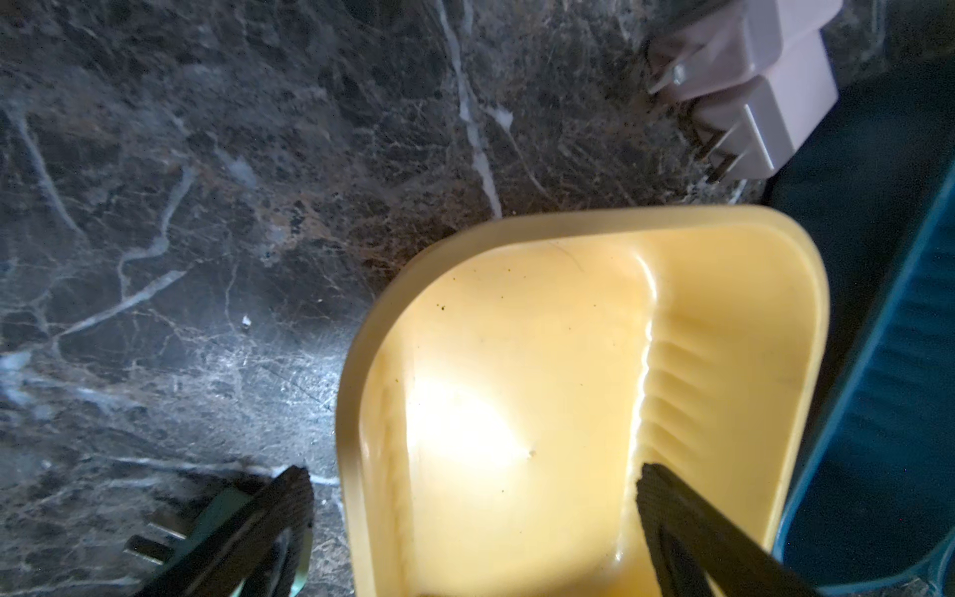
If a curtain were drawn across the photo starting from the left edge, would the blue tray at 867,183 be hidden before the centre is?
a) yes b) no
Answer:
b)
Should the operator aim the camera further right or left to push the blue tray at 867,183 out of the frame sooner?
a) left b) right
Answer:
a)
